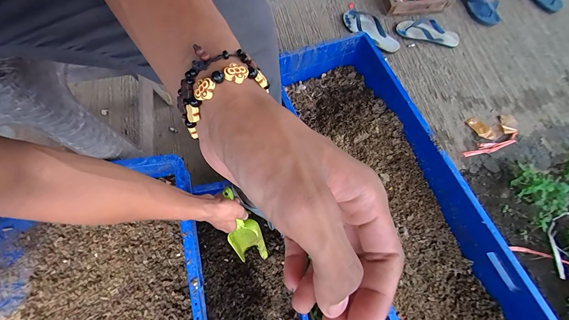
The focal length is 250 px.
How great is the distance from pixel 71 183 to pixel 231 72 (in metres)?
0.263

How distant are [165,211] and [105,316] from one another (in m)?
0.296

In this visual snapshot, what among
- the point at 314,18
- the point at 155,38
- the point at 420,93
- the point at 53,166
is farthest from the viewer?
the point at 314,18

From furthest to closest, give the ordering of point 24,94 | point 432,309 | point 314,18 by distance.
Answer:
point 314,18 > point 432,309 > point 24,94

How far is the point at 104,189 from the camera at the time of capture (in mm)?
299

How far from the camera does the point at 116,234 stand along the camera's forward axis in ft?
1.739

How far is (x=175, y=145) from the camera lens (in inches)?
31.41

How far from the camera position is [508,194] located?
2.727 ft

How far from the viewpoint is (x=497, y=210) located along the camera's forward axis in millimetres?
820

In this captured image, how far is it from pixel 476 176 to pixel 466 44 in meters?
0.545

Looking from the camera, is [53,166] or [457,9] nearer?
[53,166]

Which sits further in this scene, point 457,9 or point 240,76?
point 457,9

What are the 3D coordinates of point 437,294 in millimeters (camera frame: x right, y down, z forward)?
(398, 348, 652)

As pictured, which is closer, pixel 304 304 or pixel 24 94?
pixel 304 304

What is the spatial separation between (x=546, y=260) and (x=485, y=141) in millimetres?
405

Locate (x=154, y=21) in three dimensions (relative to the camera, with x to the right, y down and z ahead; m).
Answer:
(-0.077, -0.082, 0.149)

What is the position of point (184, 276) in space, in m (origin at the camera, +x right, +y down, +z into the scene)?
(-0.205, 0.239, 0.515)

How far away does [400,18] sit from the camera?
102.6 cm

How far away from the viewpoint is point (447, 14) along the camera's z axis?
3.508 ft

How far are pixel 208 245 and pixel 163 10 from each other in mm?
585

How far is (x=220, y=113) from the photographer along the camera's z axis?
0.118 meters

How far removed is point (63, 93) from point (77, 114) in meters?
0.038

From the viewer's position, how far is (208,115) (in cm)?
12.5
